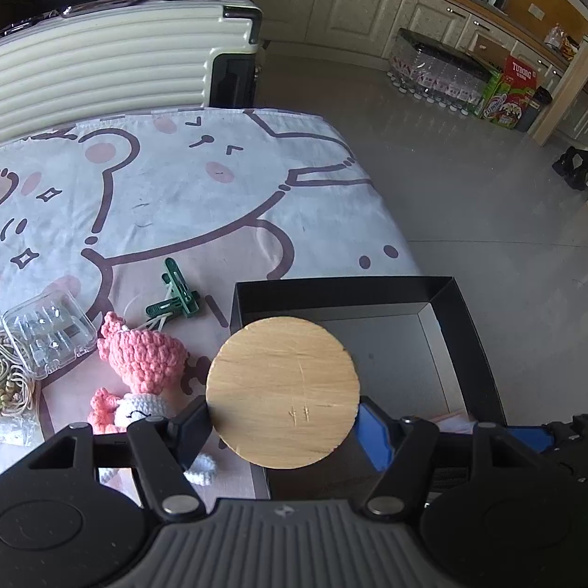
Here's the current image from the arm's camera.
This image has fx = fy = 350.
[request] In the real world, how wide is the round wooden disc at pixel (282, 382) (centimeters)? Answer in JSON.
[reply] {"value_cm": 5.7}
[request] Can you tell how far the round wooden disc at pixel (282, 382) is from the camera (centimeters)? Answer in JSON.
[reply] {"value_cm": 12.6}
